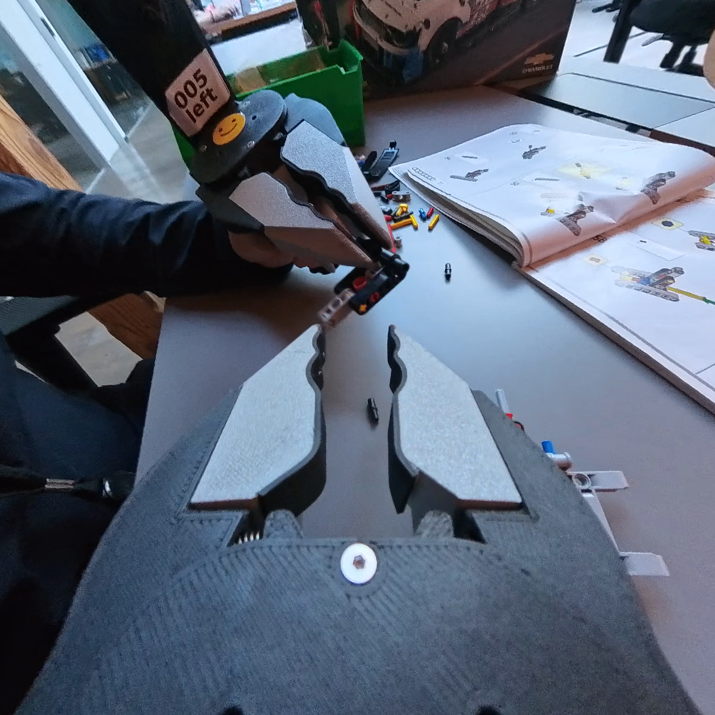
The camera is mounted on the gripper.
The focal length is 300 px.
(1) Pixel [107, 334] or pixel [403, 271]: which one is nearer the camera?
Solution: Pixel [403, 271] is closer to the camera.
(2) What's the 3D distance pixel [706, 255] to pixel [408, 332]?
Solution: That's roughly 0.226 m.
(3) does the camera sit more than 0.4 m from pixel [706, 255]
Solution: no
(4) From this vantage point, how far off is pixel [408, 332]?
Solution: The camera is 0.240 m from pixel [408, 332].
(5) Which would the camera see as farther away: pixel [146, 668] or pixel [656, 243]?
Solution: Pixel [656, 243] sits farther back.
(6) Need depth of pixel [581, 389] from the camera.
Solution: It's 0.186 m away.
